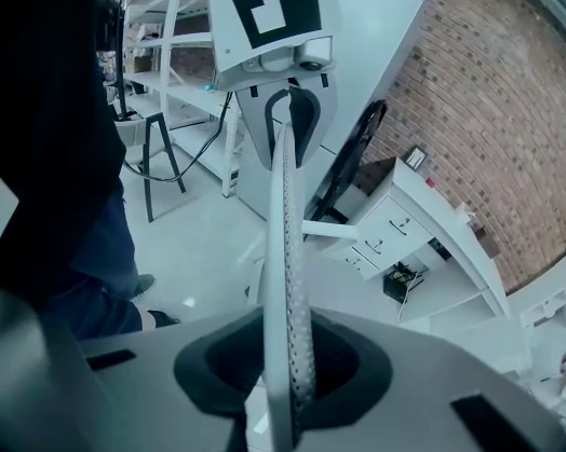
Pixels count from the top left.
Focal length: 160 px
Which is at less depth: pixel (x=377, y=293) or pixel (x=406, y=187)? Answer: pixel (x=406, y=187)
Say which is more distant from the camera: pixel (x=356, y=124) or pixel (x=326, y=189). Answer: My answer is pixel (x=326, y=189).
Pixel (x=380, y=234) is how far from the camera, in mm? Answer: It's roughly 771 mm from the lens.
Tell me how far into the scene pixel (x=194, y=92) sits, measured from the camera. (in mm) Answer: About 944 mm.
how far apart pixel (x=380, y=234) and pixel (x=356, y=124)
(in mm) Answer: About 543 mm, straight-line.
Distance, pixel (x=344, y=194) to pixel (x=377, y=293), in mm? Answer: About 839 mm.
